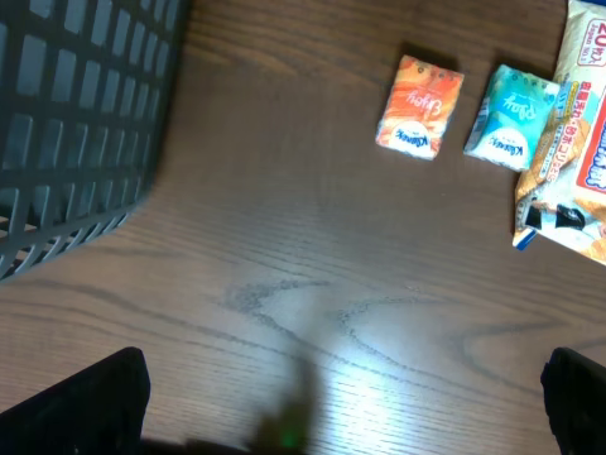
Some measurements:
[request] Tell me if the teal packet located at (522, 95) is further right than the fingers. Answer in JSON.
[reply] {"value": true}
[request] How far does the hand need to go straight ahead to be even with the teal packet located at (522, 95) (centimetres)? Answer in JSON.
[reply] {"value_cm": 26.9}
